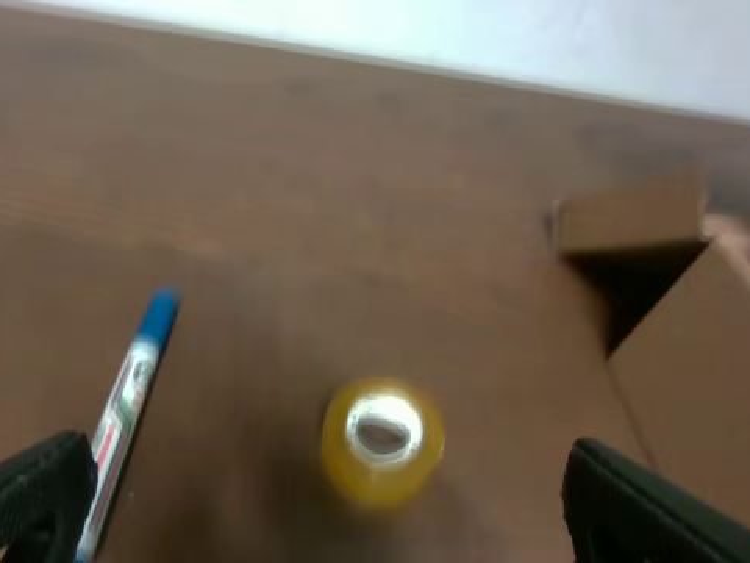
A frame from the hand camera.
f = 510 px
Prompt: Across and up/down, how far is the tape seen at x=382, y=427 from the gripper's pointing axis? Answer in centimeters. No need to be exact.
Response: right by 3 and down by 11

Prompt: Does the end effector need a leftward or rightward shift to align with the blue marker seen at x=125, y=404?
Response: left

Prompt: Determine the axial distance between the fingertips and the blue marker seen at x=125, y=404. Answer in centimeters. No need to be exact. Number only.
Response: 11

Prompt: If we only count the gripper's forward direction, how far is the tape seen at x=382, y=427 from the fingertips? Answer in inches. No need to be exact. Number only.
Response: 5

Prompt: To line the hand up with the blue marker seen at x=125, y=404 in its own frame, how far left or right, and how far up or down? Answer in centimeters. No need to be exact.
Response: left by 9 and down by 8

